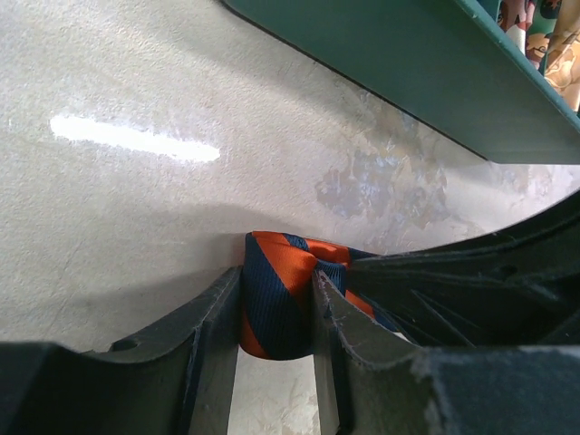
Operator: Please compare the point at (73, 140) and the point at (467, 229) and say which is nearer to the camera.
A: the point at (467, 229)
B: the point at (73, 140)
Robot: B
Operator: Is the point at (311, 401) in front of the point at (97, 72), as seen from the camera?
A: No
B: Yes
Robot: A
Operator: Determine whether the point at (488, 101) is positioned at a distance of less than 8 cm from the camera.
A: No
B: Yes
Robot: A
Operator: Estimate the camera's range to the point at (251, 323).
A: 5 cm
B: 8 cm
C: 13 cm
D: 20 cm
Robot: C
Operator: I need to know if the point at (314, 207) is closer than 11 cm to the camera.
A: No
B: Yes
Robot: A
